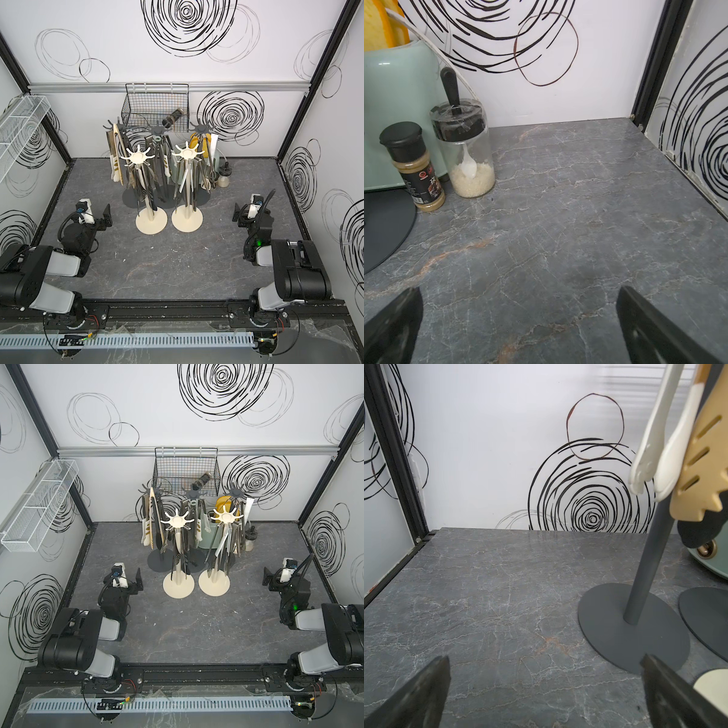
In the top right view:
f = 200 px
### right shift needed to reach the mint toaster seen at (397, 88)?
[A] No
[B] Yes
[A]

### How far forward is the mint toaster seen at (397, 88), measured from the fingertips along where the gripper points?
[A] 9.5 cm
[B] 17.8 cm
[B]

